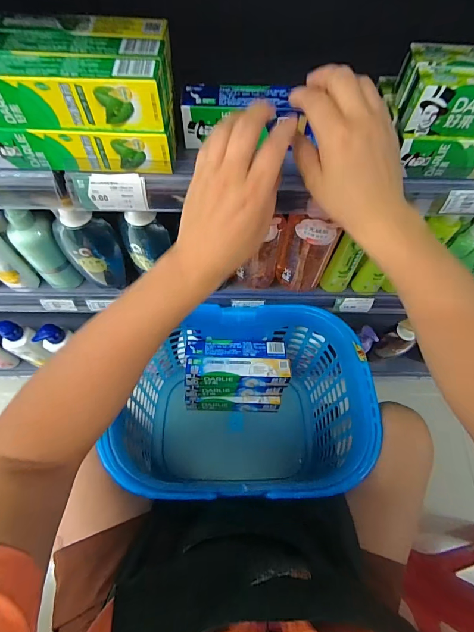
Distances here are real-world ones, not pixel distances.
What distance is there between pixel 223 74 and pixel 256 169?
0.38m

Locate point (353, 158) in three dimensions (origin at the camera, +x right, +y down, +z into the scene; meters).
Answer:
(0.091, -0.123, 0.265)

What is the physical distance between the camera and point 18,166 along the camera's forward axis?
356 millimetres

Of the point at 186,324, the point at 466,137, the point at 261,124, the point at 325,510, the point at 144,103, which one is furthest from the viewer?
the point at 186,324

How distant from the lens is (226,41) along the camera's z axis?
0.51m

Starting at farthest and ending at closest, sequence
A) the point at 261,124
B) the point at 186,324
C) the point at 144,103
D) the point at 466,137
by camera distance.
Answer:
1. the point at 186,324
2. the point at 466,137
3. the point at 144,103
4. the point at 261,124

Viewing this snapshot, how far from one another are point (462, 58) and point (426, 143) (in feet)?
0.25

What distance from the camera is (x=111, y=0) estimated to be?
44.6 centimetres

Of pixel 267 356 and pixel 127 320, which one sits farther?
pixel 267 356

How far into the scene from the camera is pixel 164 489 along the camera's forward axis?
467 mm

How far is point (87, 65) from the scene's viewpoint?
0.29 m

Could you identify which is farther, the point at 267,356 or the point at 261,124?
the point at 267,356

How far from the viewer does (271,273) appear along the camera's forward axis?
1.965ft

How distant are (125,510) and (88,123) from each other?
492 millimetres

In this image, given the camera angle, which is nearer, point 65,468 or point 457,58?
point 65,468

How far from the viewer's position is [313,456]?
0.68m

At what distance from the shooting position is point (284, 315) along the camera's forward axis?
636mm

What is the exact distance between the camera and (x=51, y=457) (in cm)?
27.1

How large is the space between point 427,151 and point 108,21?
13.38 inches

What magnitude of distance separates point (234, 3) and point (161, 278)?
18.18 inches

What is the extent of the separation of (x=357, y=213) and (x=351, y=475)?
0.38m

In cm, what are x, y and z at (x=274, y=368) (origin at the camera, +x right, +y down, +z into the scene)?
(7.3, 10.0, 65.3)

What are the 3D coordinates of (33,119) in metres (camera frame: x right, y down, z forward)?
(-0.189, -0.183, 0.316)
